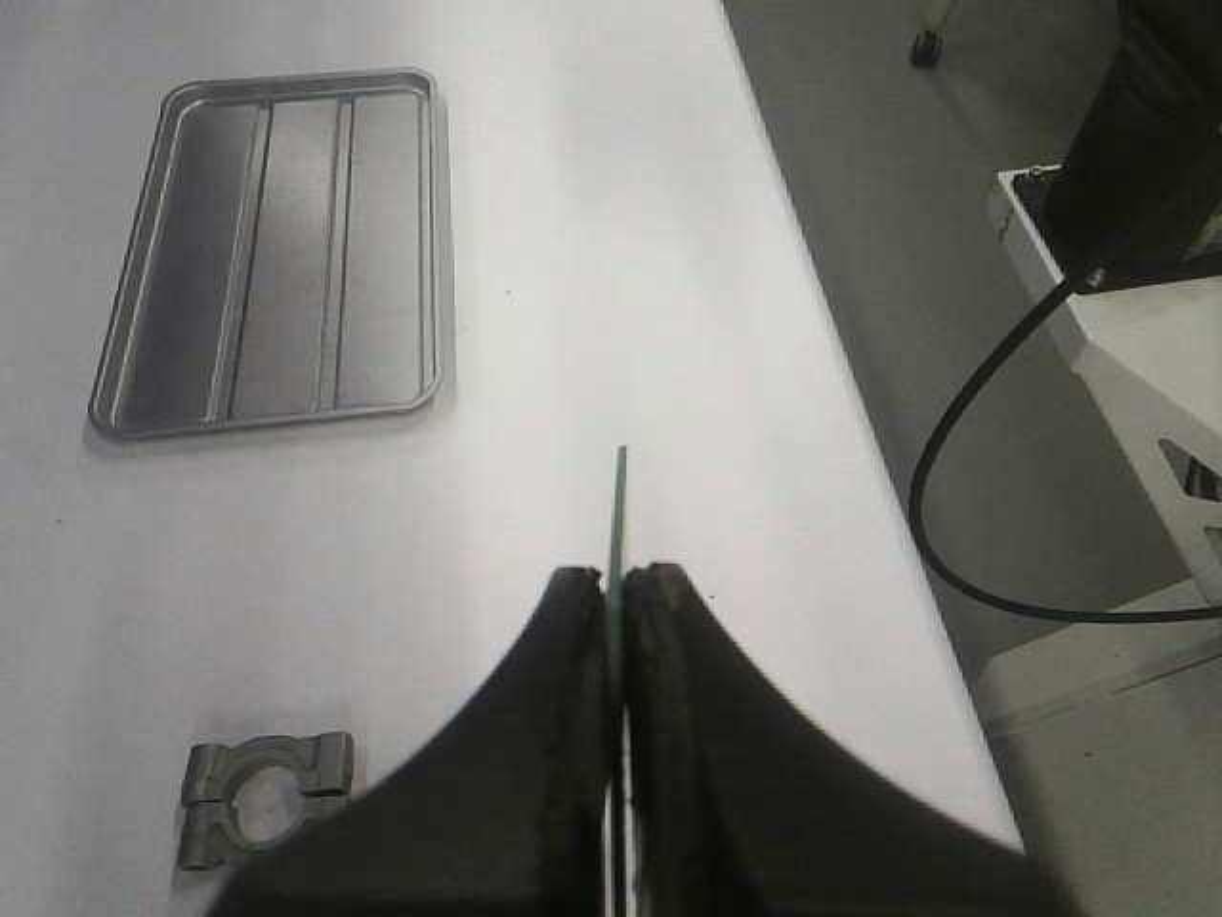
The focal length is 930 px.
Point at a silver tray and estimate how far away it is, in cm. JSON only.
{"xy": [277, 300], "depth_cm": 43.9}
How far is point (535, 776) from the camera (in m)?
0.071
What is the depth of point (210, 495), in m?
0.382
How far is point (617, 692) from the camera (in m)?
0.112
